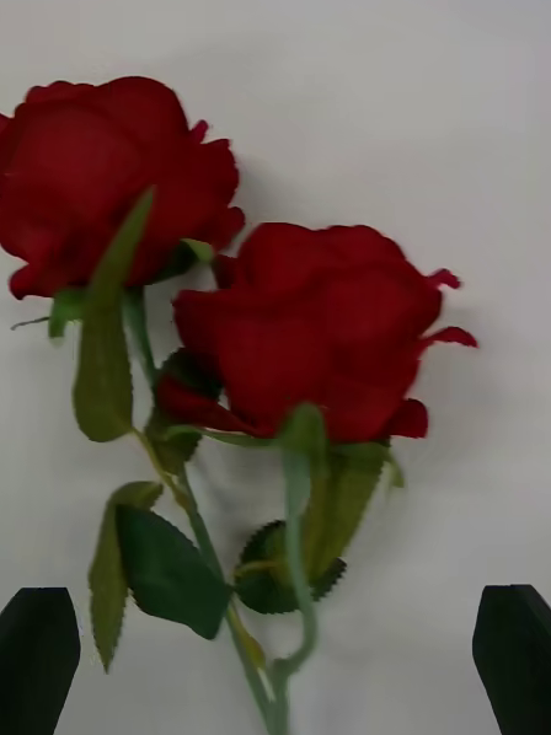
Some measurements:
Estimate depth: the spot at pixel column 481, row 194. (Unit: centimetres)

17.8 cm

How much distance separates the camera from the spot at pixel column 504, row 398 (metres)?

0.181 m

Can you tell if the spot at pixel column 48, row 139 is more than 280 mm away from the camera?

nope

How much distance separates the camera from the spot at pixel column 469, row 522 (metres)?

0.185 m

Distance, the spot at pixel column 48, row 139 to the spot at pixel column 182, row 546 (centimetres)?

12.6 cm

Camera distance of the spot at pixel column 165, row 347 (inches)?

7.8 in

